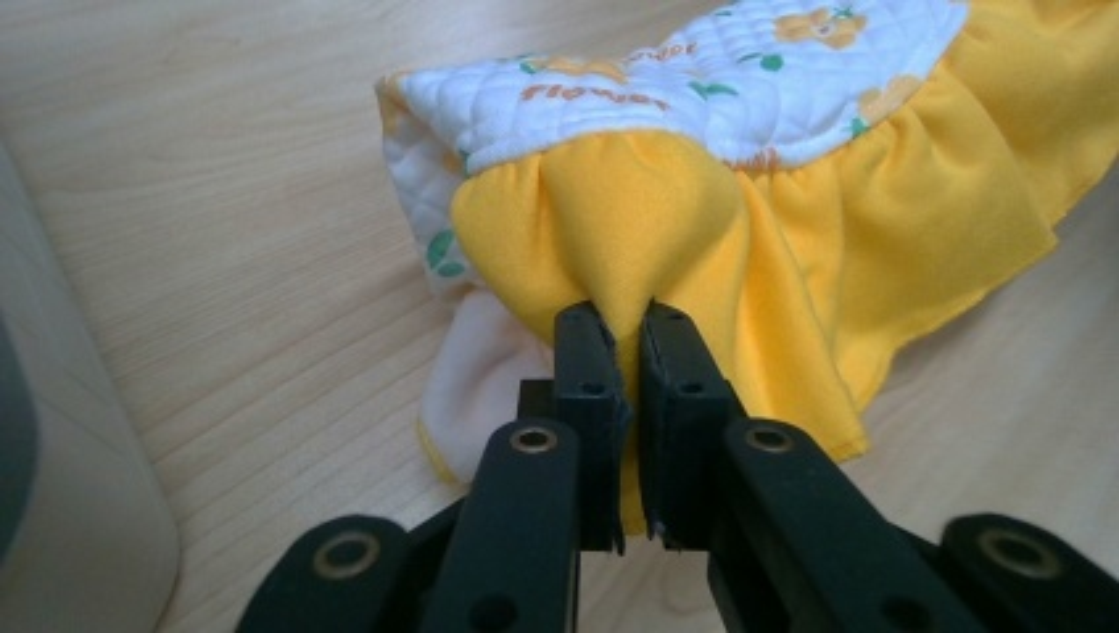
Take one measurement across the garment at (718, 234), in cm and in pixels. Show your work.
Actual size ~ 21.2 cm
Edges: (424, 251), (1062, 215)
Size in the image = sqrt((1062 - 424)**2 + (251 - 215)**2) = 639 px
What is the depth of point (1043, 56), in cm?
17.2
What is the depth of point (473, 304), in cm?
15.5
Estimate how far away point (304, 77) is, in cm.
24.7
